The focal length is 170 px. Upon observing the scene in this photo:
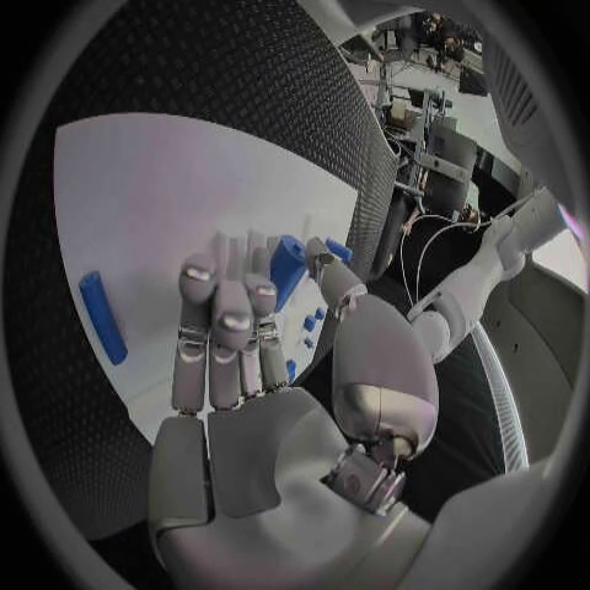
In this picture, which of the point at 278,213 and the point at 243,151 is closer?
the point at 243,151

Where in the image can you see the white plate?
[102, 315]

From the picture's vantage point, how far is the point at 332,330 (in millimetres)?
525

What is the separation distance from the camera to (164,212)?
3.19 inches

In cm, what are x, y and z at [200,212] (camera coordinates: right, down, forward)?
(-6.3, -4.6, 10.1)

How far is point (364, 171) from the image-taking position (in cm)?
27.9

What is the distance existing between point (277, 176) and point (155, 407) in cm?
21.9

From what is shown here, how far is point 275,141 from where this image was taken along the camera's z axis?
124 millimetres

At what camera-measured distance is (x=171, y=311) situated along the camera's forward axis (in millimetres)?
109

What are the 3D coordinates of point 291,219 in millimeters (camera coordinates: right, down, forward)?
(2, -65, 174)

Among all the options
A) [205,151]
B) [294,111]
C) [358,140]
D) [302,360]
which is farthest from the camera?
[302,360]

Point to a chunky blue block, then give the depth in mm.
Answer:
(285,266), 150 mm

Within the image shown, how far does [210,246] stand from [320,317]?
241mm

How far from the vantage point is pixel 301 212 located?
181 mm

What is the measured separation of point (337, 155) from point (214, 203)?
0.18 m

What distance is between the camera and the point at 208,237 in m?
0.11

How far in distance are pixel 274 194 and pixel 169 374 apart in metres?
0.17

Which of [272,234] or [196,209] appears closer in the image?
[196,209]

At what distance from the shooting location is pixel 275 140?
12.3 centimetres
